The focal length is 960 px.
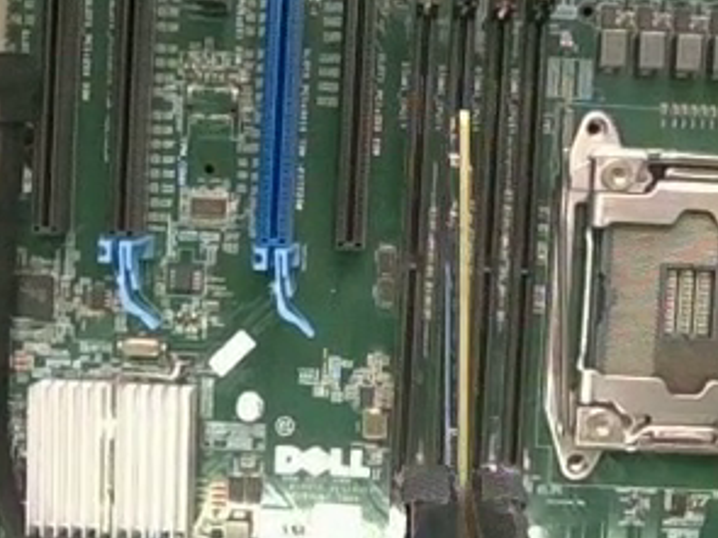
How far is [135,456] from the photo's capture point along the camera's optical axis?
0.268 metres

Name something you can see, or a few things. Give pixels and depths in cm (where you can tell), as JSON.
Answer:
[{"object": "empty CPU socket", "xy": [690, 300], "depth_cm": 26.4}, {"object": "heatsink", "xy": [122, 463], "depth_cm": 26.7}, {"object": "ram", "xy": [468, 290]}]

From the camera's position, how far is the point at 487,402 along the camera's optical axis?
0.269m

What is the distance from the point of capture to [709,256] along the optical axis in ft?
0.862

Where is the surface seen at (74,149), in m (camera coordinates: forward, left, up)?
(0.266, 0.078, 0.033)

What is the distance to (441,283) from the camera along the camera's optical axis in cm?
26.5

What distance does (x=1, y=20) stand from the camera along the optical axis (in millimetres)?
259

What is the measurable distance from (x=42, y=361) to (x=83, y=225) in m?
0.040

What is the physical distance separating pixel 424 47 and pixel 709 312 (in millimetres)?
108

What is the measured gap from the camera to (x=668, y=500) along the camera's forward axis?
273 mm

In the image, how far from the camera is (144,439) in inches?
10.50

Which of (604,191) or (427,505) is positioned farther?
(604,191)

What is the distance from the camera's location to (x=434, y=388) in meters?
0.268

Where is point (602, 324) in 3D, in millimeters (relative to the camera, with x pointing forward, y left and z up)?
(266, -68, -15)

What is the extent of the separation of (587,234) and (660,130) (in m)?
0.036

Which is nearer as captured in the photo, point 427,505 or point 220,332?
point 427,505

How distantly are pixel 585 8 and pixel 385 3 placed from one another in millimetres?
55
